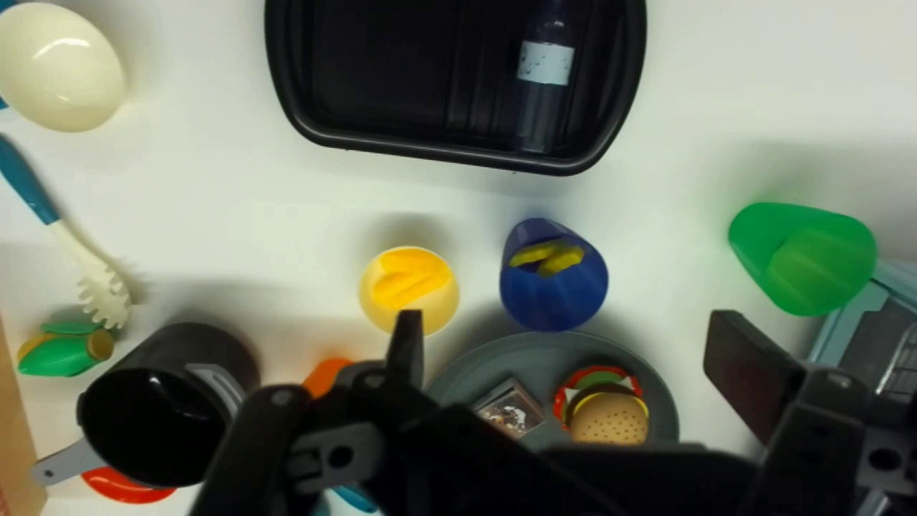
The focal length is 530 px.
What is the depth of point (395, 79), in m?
0.39
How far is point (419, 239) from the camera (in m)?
0.44
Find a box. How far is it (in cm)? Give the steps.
Position in the image: (511, 408)
Opposite edges: (491, 389), (527, 431)
Span in pixels = √((527 − 491)² + (431 − 389)²) = 55 px
True span ≈ 5.2 cm
Depth = focal length × true span ÷ span in pixels = 530 × 5.2 ÷ 55 = 50.1 cm
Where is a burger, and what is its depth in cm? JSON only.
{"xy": [608, 416], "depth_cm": 44.3}
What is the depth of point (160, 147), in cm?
40.6
